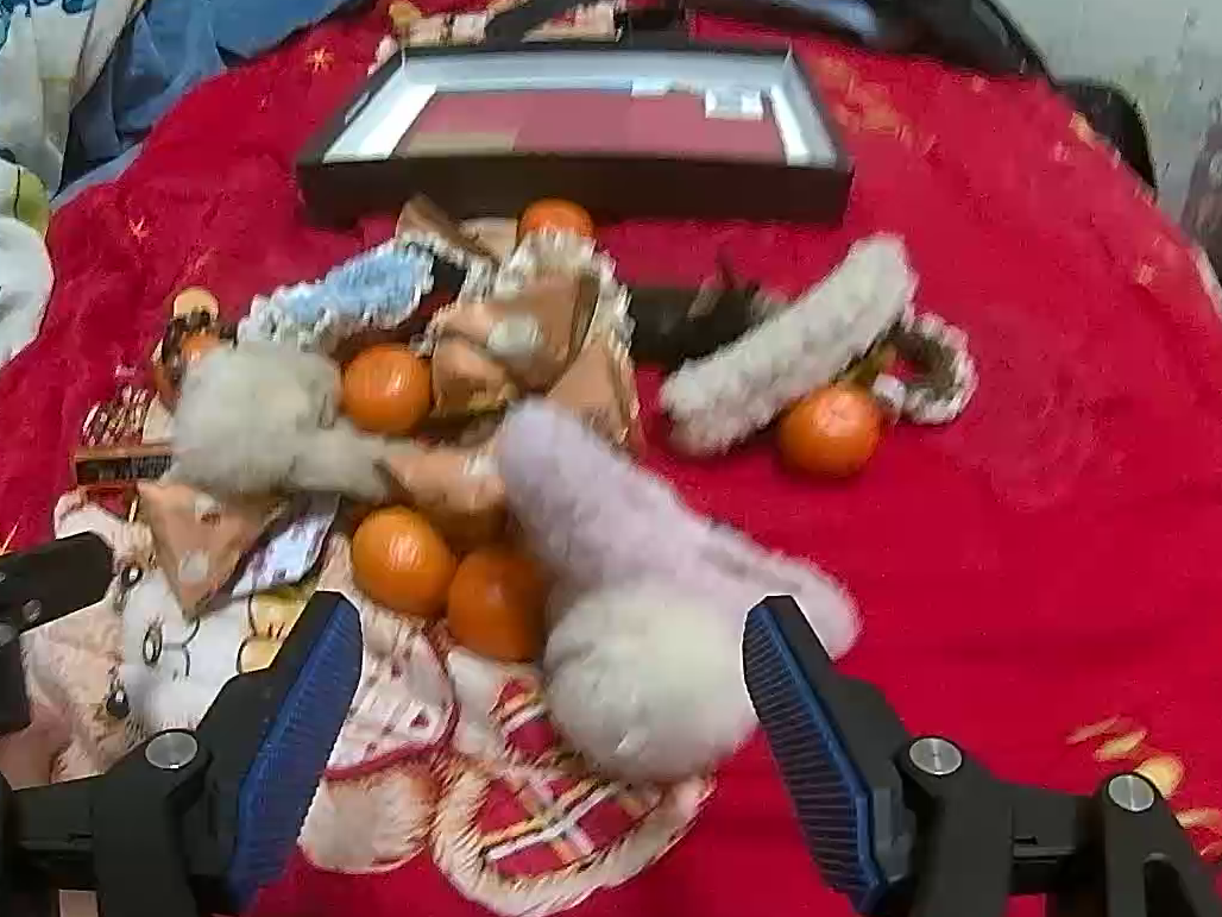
1. Which is farther from the spot the photo was taken from, the small orange tangerine or the red plush blanket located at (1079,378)? Answer in a sentence.
It would be the red plush blanket.
2. i wonder if the small orange tangerine is wider than 7.5 cm
Write 1 for yes and 0 for no.
0
3. Length of the straight line joining the small orange tangerine located at (403,560) and the red plush blanket? Tell me briefly.
Roughly 26.0 cm in a straight line.
